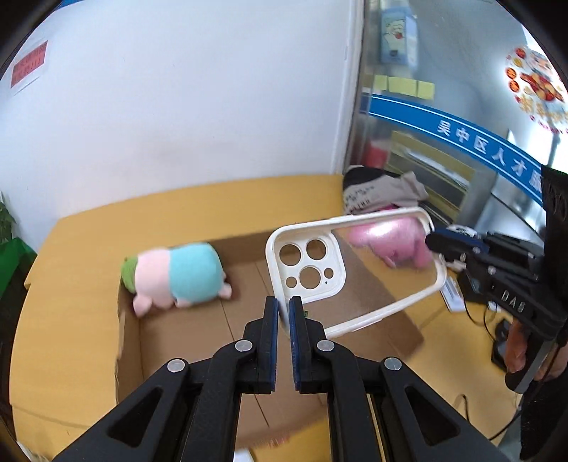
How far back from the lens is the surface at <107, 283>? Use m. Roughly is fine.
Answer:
0.38
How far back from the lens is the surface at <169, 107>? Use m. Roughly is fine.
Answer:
0.56
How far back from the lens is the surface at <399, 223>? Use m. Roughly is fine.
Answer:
0.17
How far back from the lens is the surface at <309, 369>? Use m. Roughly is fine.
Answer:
0.07
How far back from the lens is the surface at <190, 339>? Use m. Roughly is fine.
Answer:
0.31
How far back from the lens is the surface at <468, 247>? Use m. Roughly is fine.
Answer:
0.13
